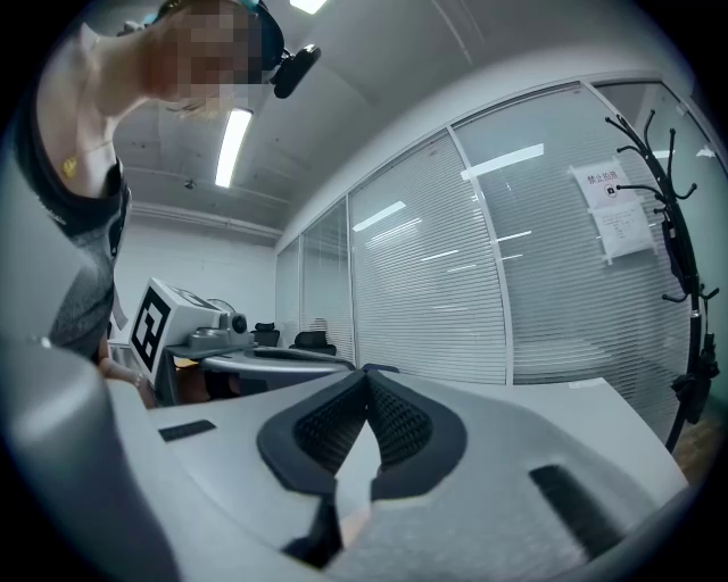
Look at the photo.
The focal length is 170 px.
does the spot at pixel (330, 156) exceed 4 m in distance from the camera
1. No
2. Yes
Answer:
1
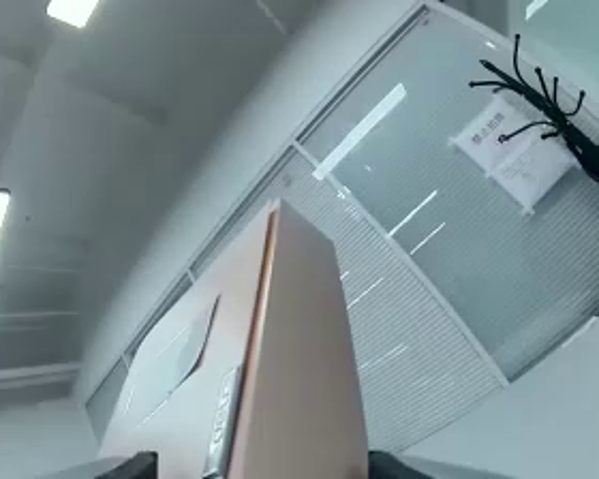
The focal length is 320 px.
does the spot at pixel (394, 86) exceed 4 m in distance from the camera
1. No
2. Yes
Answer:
1
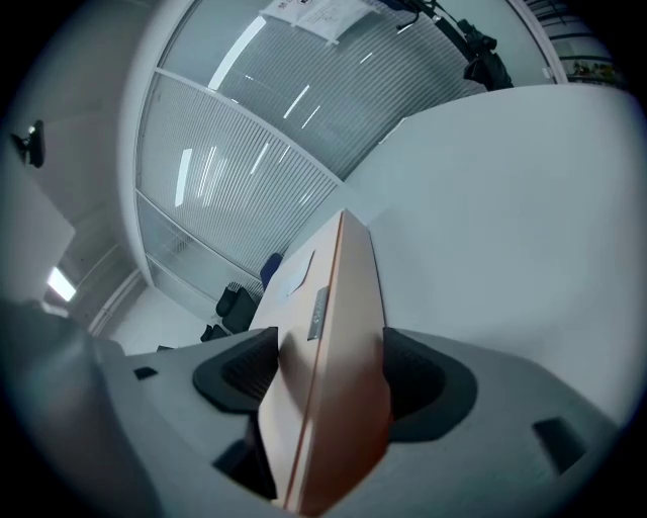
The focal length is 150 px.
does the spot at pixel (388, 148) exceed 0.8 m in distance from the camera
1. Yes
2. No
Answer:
2
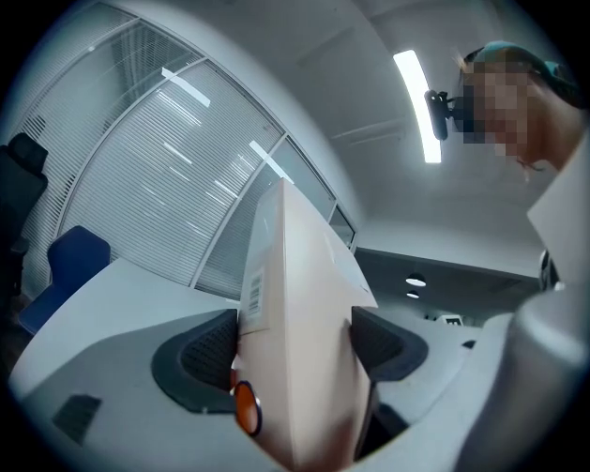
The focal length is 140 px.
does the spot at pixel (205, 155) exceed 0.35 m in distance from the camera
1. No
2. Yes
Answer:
2
